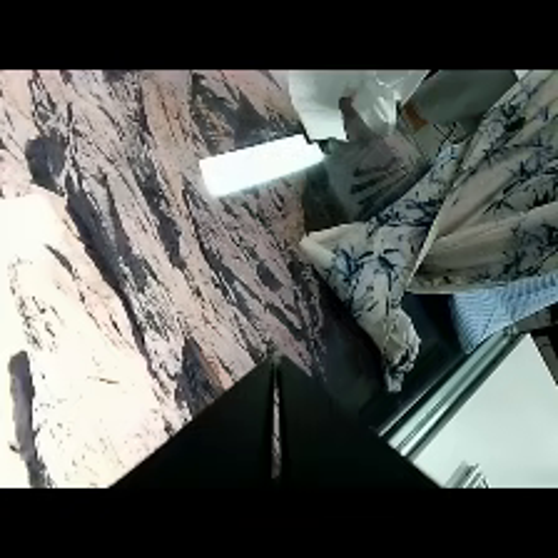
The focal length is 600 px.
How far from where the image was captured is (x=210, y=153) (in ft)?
2.552

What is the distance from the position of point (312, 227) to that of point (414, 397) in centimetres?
28.9

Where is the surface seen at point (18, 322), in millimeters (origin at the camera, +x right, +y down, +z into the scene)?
(-222, 31, 550)

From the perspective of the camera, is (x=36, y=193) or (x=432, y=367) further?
(x=432, y=367)

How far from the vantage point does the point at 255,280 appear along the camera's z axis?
757 mm

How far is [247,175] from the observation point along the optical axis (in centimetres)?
81.1

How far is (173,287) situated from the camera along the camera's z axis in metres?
0.672

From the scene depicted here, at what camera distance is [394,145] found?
1.091m

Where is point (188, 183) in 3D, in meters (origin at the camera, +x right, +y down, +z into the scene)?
(-0.088, -0.131, 0.736)

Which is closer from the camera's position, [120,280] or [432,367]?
[120,280]

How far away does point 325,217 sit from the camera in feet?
2.918

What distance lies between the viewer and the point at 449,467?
2.774ft

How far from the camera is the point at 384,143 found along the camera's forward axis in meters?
1.073

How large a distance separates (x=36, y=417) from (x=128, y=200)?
0.260 m

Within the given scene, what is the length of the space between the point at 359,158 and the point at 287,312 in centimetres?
36.4

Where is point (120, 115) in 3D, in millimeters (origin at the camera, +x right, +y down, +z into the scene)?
(-163, -204, 703)

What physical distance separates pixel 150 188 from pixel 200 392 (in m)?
0.243

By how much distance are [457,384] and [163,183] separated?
0.558 meters

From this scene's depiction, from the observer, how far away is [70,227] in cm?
61.3

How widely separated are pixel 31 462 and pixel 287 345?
13.52 inches
